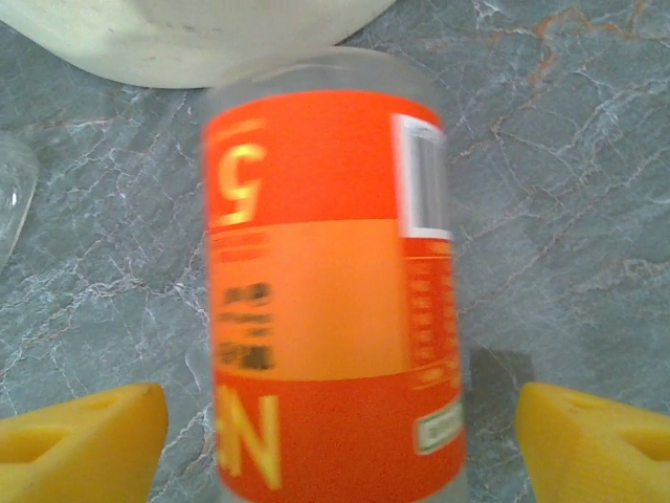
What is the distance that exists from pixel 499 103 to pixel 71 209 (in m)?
0.16

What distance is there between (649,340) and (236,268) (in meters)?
0.12

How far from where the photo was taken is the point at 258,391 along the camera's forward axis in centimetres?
7.7

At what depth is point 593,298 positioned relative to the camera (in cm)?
12.2

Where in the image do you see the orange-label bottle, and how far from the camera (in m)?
(335, 261), 0.076 m

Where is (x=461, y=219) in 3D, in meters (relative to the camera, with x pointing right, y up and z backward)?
(0.039, 0.009, -0.131)

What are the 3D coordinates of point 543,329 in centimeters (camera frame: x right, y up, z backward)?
(6.2, -2.4, -12.2)

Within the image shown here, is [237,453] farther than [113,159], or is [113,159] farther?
[113,159]

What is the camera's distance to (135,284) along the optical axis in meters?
0.14

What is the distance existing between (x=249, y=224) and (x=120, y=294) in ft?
0.30

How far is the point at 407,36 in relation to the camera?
0.468ft

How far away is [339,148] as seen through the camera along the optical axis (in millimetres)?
78

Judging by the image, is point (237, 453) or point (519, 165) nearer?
point (237, 453)

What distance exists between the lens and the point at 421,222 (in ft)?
0.27

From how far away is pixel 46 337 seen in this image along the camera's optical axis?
0.15 m

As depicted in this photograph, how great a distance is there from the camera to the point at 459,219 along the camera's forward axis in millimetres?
131

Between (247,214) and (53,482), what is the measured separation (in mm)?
51

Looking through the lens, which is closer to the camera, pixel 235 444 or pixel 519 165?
pixel 235 444
